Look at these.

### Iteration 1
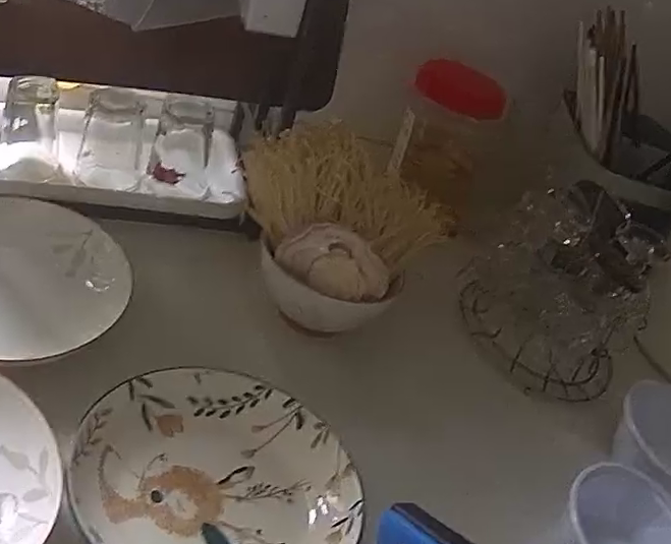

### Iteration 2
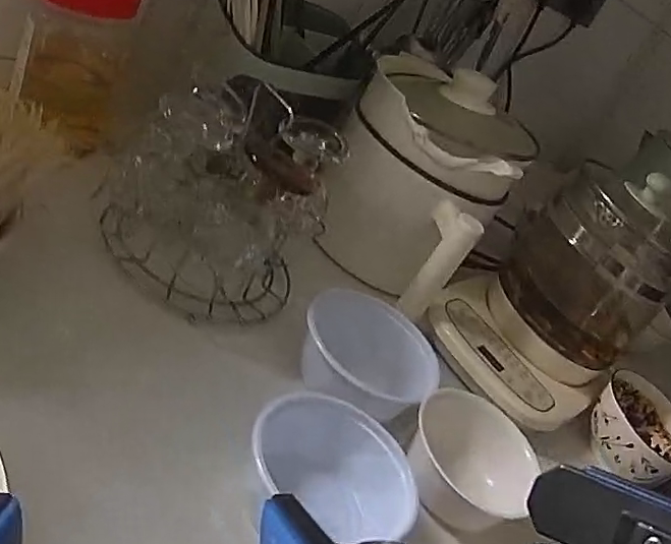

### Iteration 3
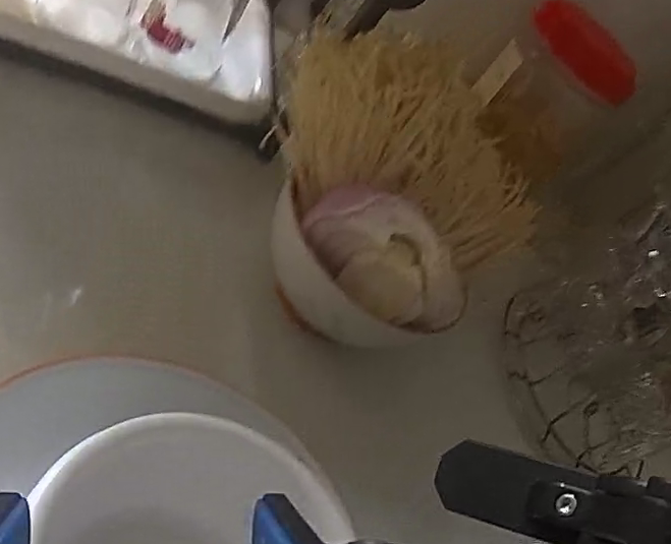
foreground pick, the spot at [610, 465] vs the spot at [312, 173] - The spot at [312, 173]
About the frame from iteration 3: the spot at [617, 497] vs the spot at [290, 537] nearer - The spot at [290, 537]
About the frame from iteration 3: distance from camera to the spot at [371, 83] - 38.6 centimeters
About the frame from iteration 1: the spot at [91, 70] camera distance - 63.2 centimeters
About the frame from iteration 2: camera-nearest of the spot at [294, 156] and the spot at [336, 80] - The spot at [294, 156]
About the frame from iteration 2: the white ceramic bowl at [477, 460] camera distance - 60.3 centimeters
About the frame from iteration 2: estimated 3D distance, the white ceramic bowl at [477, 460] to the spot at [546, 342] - 16.1 centimeters
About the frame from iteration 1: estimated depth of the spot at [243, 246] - 68.6 centimeters
